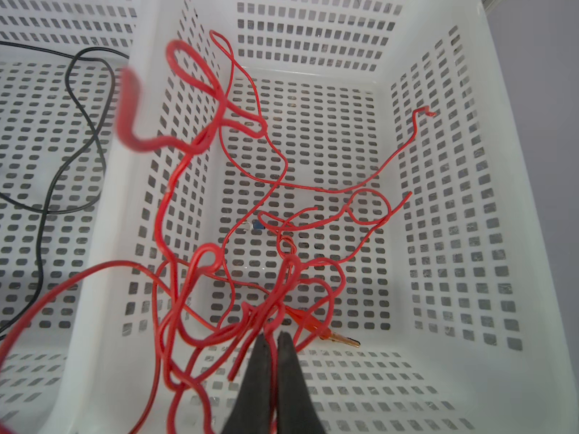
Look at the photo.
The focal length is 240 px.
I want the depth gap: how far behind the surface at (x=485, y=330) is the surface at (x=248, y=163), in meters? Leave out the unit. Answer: 0.071
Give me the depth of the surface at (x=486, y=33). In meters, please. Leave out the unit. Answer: 0.202
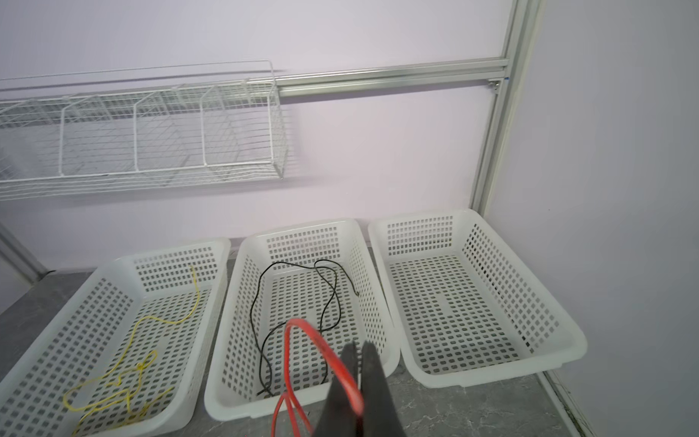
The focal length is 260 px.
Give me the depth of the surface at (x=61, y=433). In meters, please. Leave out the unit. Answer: 0.401
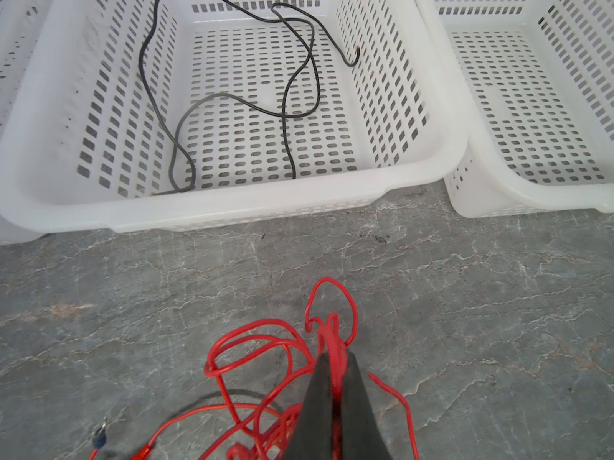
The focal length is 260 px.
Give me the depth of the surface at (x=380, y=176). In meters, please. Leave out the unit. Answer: 0.139
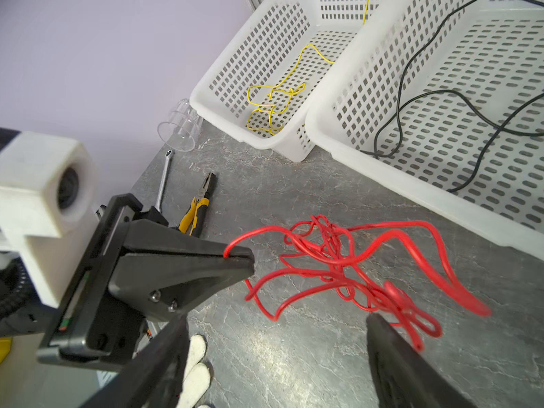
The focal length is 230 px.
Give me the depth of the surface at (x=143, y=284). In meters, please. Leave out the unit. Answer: 0.134
